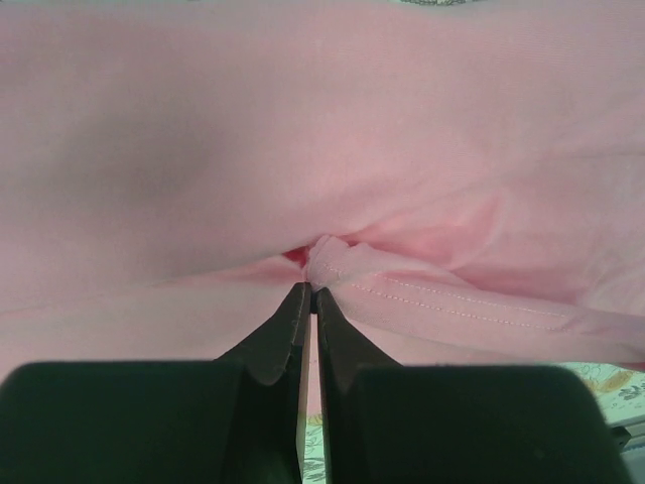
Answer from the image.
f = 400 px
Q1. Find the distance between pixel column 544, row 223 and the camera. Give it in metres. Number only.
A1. 0.189

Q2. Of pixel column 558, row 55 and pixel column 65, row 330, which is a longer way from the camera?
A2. pixel column 65, row 330

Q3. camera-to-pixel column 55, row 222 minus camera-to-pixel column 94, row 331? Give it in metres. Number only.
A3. -0.031

